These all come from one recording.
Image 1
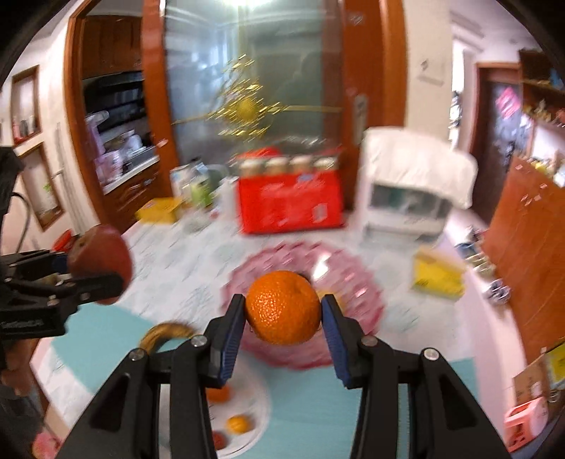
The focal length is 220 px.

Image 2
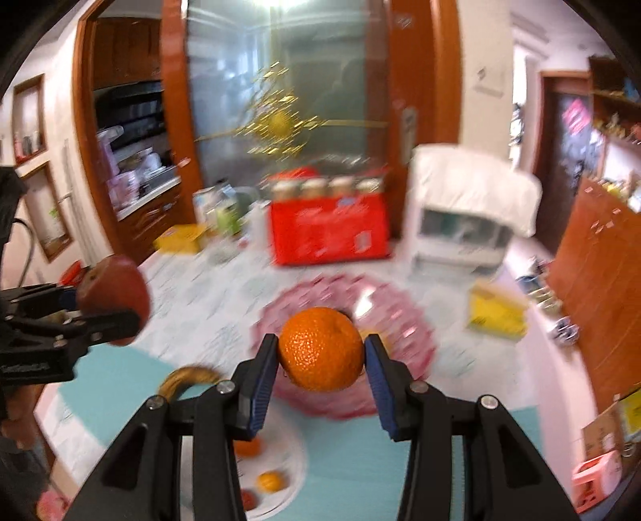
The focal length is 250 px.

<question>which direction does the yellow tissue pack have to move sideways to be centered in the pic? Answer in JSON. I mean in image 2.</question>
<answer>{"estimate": "left"}</answer>
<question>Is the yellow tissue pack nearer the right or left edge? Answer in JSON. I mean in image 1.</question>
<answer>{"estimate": "right"}</answer>
